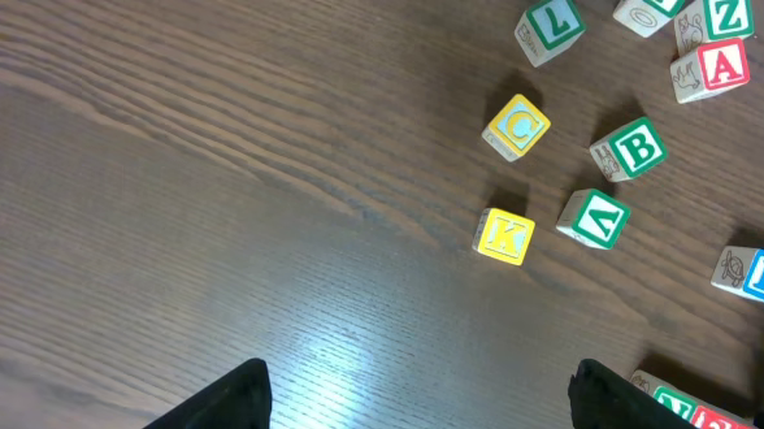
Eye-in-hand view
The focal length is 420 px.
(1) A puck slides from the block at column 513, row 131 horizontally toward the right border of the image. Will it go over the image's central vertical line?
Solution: No.
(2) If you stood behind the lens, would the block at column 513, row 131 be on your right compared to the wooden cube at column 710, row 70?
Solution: No.
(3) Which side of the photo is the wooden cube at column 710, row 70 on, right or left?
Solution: Right.
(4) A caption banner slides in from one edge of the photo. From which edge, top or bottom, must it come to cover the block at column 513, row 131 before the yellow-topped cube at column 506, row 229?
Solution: Top.
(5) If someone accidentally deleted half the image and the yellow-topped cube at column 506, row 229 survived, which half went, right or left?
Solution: Left.
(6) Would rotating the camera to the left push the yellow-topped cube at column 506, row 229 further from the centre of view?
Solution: Yes.
